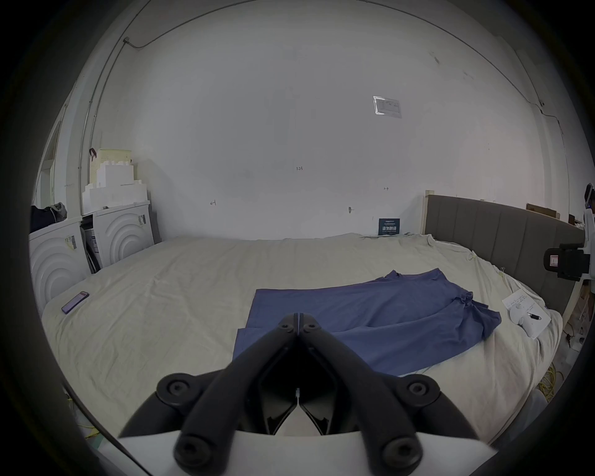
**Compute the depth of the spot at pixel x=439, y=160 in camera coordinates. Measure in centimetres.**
~101.5 centimetres.

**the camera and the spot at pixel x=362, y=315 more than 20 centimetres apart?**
Yes.

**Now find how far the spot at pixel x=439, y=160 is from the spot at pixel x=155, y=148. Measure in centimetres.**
~239.4 centimetres.

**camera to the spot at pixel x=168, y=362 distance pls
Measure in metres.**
~0.235 metres.

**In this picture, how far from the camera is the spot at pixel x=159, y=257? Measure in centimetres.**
~78.5 centimetres.

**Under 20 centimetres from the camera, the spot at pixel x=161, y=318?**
No.

